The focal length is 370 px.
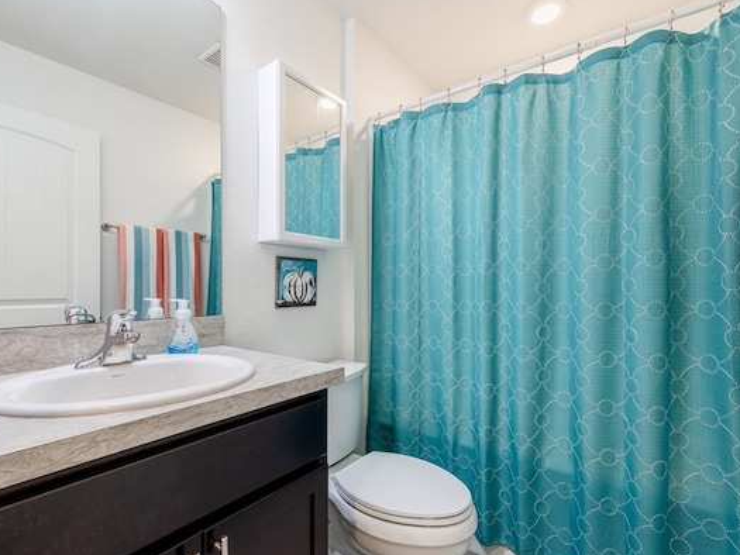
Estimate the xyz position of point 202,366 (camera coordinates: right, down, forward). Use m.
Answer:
(-0.43, 0.23, 0.91)

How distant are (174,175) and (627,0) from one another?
2.04 metres

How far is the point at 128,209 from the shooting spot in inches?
39.3

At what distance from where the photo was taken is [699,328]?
1.09 metres

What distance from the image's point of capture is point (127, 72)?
3.36 ft

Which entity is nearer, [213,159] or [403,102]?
[213,159]

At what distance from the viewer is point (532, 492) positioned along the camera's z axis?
1.32 meters

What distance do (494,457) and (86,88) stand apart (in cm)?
176

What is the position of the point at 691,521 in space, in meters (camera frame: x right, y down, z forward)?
(0.95, 0.73, 1.09)

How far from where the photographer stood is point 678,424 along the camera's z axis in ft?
3.68

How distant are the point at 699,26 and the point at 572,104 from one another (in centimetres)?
100

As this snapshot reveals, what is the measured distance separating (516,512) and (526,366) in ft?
1.78

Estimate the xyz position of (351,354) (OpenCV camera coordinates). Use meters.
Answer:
(-0.09, 0.37, 1.74)

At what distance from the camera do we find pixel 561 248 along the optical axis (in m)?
1.31

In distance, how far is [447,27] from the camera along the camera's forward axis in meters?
1.78

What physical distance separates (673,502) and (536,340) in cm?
60

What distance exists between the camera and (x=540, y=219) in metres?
1.34

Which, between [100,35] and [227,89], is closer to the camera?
[100,35]

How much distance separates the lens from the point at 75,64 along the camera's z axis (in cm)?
92

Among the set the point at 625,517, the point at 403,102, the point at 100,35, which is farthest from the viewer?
the point at 403,102

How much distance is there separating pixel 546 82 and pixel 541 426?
1.24 meters

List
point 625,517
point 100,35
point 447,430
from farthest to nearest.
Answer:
point 447,430
point 625,517
point 100,35

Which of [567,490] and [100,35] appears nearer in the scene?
[100,35]
